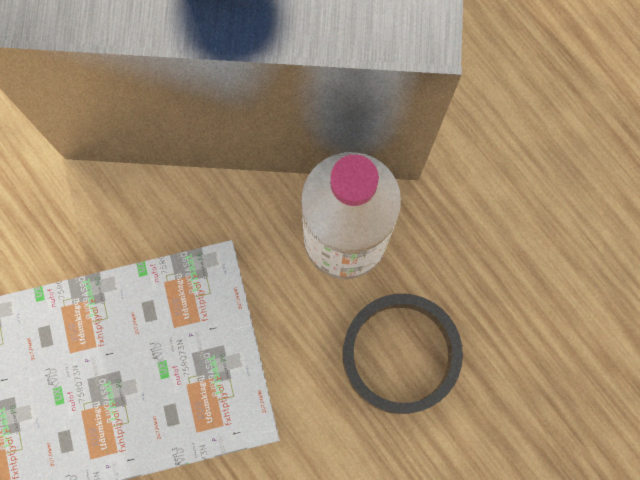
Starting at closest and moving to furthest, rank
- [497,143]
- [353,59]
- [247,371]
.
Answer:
[353,59]
[247,371]
[497,143]

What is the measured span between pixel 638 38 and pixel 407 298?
0.306 meters

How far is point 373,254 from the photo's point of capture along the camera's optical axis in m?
0.676

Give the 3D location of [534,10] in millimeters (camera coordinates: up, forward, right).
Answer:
(197, 803, 184)

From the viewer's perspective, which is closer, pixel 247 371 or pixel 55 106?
pixel 55 106

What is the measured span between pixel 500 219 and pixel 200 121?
26.4 centimetres

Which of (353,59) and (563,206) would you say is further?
(563,206)

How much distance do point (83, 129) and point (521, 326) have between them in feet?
1.222

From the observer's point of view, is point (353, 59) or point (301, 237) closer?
point (353, 59)

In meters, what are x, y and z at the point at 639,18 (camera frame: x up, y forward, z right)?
(0.190, 0.802, 0.274)

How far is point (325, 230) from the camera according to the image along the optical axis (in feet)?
2.043

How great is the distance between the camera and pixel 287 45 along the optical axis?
1.798 feet

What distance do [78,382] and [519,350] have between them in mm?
346

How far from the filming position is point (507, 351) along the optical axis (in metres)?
0.744

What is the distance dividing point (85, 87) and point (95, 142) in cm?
12.3

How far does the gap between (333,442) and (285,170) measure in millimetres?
221

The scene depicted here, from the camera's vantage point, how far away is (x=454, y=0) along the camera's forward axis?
55.4 cm

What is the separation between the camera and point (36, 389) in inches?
28.42

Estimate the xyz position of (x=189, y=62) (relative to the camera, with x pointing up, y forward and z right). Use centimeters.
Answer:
(10.5, 55.1, -7.7)

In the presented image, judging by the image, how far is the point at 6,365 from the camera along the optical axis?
0.725 m

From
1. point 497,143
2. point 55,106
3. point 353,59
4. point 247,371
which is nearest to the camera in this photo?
point 353,59

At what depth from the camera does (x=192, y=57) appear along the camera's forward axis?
0.546 metres

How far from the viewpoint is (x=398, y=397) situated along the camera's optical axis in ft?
2.416
